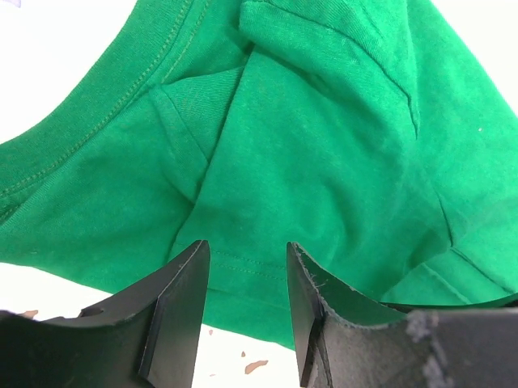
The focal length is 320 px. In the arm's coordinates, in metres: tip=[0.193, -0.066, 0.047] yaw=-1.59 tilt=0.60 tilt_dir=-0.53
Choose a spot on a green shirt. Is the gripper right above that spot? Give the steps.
Green shirt: at (307, 145)
Going straight down, the gripper lands at: (230, 222)
Gap right in the image ≈ 0.041 m
Gap up in the image ≈ 0.043 m
Image right, in the arm's axes = (cos(yaw), sin(yaw)) = (cos(-1.59), sin(-1.59)) = (-0.019, -1.000)
Image up, in the arm's axes = (-sin(yaw), cos(yaw)) = (1.000, -0.019)
Move = gap right × image right + gap up × image up = 0.041 × (-0.019, -1.000) + 0.043 × (1.000, -0.019) = (0.042, -0.042) m
Goal = tip + move = (0.193, -0.066) + (0.042, -0.042) = (0.235, -0.108) m
Length of the move = √(0.042² + (-0.042)²) = 0.059 m
Lined up (within 0.02 m)? 0.059 ≥ 0.02, so no
